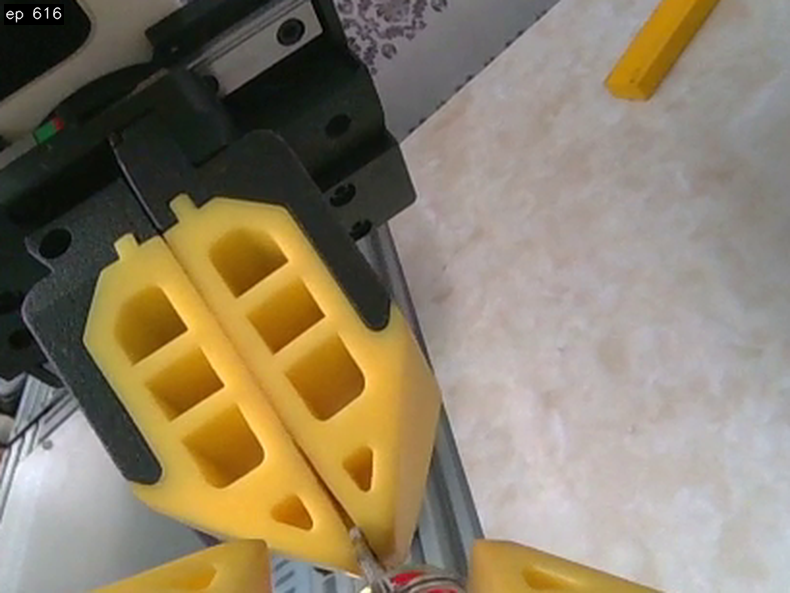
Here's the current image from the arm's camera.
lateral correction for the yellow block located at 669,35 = right
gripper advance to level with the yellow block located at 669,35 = 41cm
